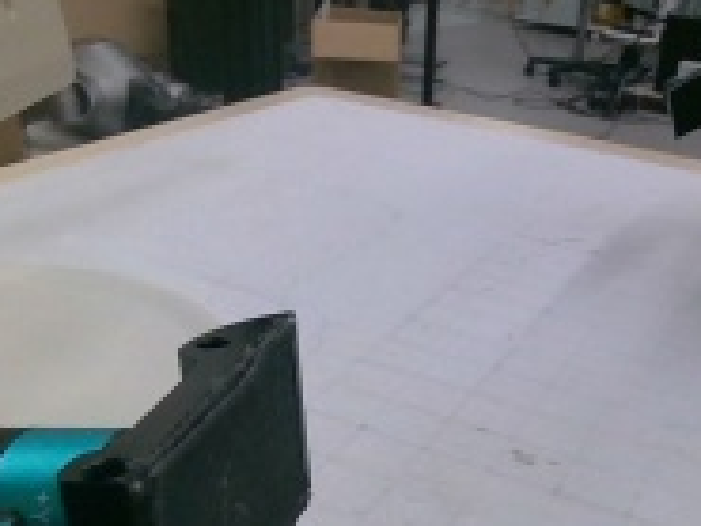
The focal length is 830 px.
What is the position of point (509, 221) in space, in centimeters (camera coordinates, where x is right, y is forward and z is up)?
(9.1, 46.7, 2.4)

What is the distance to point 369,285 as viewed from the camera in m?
0.385

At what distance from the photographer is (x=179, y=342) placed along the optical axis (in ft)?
1.045

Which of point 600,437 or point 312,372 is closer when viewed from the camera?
point 600,437

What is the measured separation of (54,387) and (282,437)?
0.708 ft

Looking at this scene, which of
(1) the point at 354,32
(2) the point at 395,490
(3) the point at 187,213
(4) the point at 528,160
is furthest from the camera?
(1) the point at 354,32

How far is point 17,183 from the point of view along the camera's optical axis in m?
0.497

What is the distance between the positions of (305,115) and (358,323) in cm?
34.1

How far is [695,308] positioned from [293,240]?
203 millimetres

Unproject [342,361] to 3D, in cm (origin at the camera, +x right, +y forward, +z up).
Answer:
(-0.2, 32.5, -3.8)

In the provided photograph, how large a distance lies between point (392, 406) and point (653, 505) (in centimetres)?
9.9

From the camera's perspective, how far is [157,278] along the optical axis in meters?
0.391

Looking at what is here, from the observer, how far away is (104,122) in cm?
255.0

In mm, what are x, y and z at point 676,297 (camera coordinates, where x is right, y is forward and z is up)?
(157, 378, -16)

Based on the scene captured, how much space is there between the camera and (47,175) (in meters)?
0.511

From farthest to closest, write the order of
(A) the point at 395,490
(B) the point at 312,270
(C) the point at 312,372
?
(B) the point at 312,270 > (C) the point at 312,372 > (A) the point at 395,490

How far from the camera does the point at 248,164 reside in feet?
1.788

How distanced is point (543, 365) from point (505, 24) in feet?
16.450

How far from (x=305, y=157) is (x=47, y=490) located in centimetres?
49.0

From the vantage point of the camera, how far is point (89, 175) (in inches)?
20.25

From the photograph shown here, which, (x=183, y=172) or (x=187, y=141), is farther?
(x=187, y=141)

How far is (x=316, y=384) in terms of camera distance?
31.0cm

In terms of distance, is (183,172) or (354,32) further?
(354,32)
